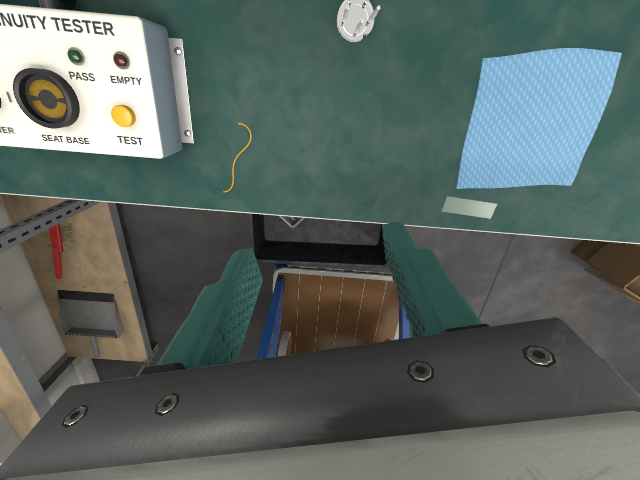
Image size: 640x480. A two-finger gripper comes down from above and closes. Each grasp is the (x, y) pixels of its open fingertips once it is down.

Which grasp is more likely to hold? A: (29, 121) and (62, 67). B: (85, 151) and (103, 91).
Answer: A

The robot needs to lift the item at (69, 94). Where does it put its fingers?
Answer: [[32, 56], [66, 138]]

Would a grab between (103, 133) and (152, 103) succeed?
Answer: Yes

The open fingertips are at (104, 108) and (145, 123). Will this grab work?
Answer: No

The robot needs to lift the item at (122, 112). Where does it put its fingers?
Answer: [[115, 92], [133, 137]]

